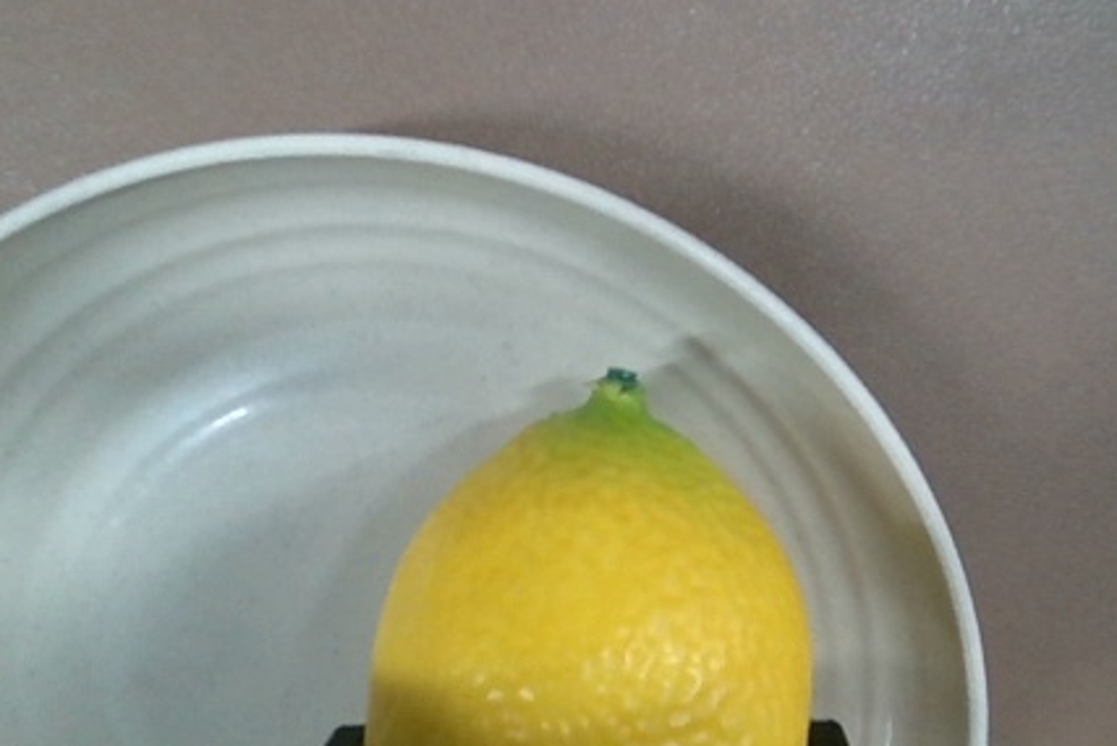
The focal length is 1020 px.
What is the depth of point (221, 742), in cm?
18.5
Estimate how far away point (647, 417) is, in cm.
15.0
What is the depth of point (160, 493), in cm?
17.5
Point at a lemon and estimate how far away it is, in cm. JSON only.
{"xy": [592, 655], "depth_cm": 12.0}
